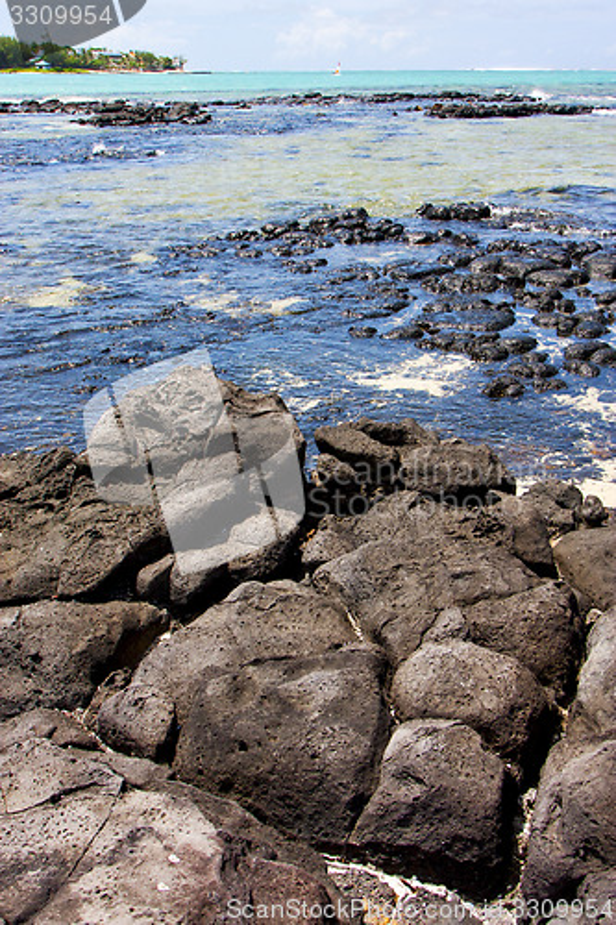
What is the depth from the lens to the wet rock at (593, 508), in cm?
748.4
